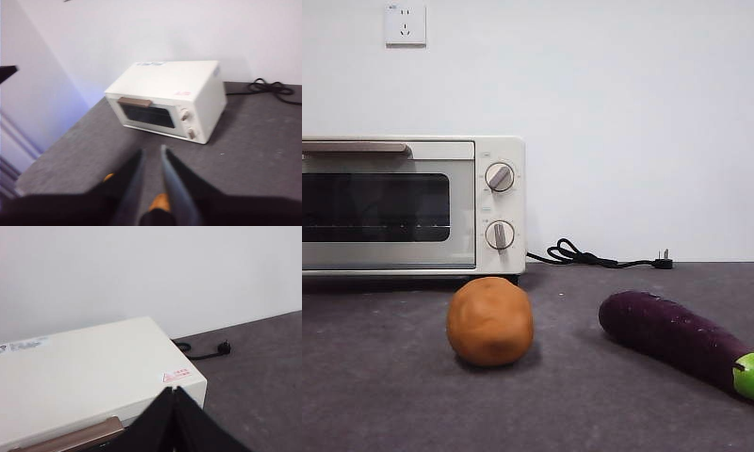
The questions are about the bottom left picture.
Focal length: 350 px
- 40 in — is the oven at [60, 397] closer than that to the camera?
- Yes
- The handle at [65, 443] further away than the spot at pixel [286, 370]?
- No
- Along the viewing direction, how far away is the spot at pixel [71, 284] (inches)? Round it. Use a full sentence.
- The camera sees the spot at pixel [71, 284] at a depth of 30 in.
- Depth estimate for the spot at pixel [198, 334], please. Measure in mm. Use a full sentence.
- The estimated depth of the spot at pixel [198, 334] from the camera is 1015 mm.
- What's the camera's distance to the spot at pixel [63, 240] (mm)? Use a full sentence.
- The camera is separated from the spot at pixel [63, 240] by 706 mm.
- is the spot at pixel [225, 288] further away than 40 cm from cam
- Yes
